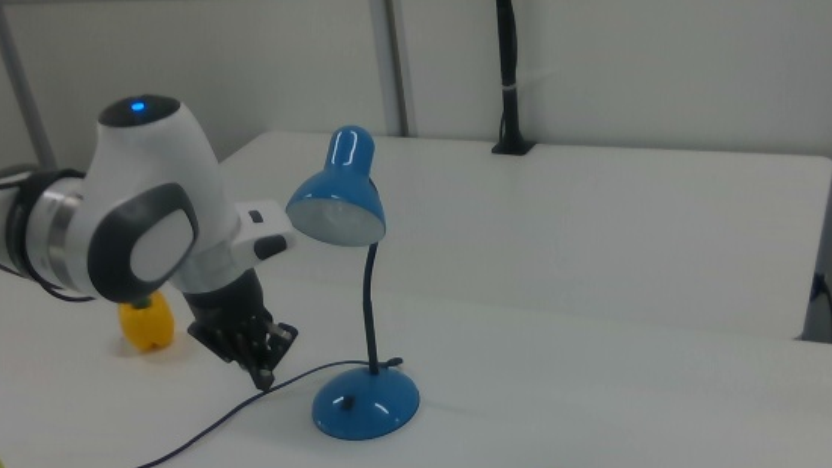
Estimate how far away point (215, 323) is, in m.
0.907
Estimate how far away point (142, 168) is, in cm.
75.4
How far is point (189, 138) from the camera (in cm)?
78.0
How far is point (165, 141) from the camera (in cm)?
76.1
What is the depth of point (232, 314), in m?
0.902
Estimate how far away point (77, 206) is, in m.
0.743
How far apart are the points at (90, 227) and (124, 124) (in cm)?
9.3
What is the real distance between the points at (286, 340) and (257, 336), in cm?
3.1
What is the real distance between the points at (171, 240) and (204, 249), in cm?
6.9
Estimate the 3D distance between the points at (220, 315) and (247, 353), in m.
0.075
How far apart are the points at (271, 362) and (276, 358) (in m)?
0.012
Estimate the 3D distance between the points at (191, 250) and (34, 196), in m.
0.139
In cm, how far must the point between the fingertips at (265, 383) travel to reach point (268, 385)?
1.5
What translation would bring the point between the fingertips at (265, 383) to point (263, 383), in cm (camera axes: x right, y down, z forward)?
0.1, -0.1, -1.6
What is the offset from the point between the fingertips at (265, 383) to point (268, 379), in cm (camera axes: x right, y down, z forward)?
0.7, -0.6, -2.2
